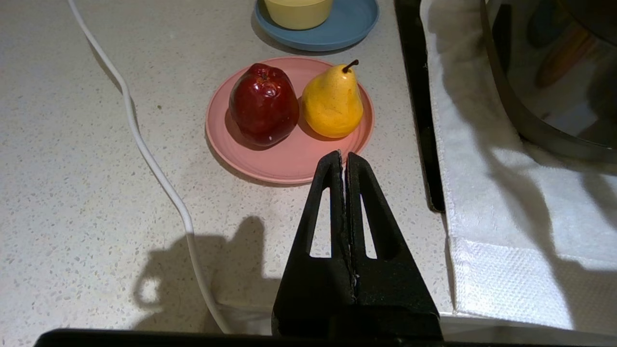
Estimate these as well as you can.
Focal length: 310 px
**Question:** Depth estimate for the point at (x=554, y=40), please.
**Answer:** about 28.3 cm

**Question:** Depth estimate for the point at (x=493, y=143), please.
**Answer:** about 37.2 cm

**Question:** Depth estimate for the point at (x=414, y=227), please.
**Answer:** about 32.4 cm

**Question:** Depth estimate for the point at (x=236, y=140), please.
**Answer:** about 37.2 cm

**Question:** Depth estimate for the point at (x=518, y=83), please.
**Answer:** about 33.8 cm

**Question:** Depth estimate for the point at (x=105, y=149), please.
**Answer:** about 37.4 cm

